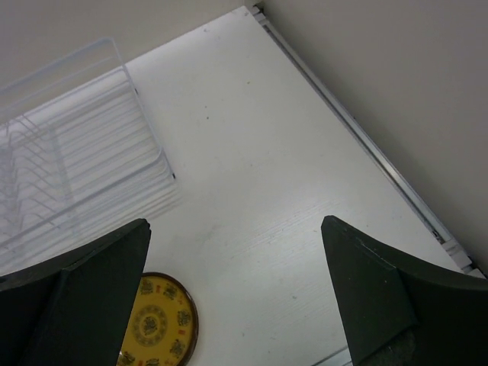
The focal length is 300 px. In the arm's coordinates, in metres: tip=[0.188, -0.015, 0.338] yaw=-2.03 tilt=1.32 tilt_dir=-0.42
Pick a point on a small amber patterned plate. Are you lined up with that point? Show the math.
Small amber patterned plate: at (156, 324)
Spot straight below the gripper: (278, 292)
Error right in the image ≈ -0.175 m
Error up in the image ≈ -0.040 m
Image right, in the arm's axes = (cos(yaw), sin(yaw)) = (cos(-2.03), sin(-2.03)) = (-0.443, -0.896)
Image up, in the arm's axes = (-sin(yaw), cos(yaw)) = (0.896, -0.443)
Move = error right · image right + error up · image up = -0.175 · (-0.443, -0.896) + (-0.040) · (0.896, -0.443) = (0.042, 0.175) m
Target = tip + move = (0.188, -0.015) + (0.042, 0.175) = (0.230, 0.160) m
Length of the move = √(0.042² + 0.175²) = 0.180 m
Lined up (within 0.02 m)? 0.180 ≥ 0.02, so no
